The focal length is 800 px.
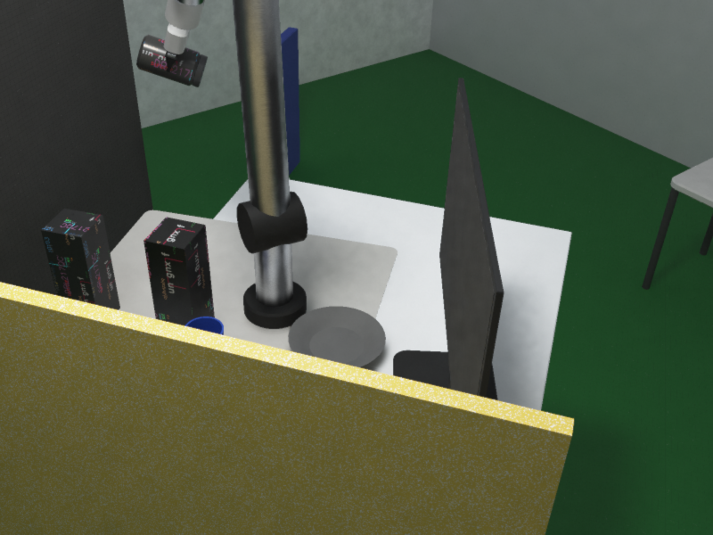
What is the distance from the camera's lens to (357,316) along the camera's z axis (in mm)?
1436

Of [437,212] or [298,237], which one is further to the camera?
[437,212]

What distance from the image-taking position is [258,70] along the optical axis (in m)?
1.183

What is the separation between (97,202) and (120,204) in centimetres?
10.0

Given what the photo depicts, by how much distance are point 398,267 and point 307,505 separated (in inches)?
32.49

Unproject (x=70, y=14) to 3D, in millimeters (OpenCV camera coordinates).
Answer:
(-568, -502, 1584)

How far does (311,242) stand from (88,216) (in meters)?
0.476

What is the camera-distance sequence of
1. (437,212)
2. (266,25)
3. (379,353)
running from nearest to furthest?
(266,25) → (379,353) → (437,212)

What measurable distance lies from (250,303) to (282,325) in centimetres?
7.0

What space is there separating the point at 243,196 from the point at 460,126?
72.3cm

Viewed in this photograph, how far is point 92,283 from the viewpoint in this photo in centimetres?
134.9

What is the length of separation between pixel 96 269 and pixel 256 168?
336 mm

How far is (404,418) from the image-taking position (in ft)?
2.315

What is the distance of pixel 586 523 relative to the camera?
2130mm

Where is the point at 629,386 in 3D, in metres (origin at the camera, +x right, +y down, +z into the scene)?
(0.878, 0.382, 2.559)

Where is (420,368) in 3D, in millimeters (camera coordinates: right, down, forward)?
(108, 171, 1345)

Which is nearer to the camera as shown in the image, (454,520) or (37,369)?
(454,520)

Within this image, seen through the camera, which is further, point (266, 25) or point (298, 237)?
point (298, 237)

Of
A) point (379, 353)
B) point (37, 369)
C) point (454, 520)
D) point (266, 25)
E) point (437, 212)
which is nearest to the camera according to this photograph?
point (454, 520)

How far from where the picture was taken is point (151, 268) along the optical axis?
129.4 centimetres

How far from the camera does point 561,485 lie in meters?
2.231

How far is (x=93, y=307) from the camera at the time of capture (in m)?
0.774

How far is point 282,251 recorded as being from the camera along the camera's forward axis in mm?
1362
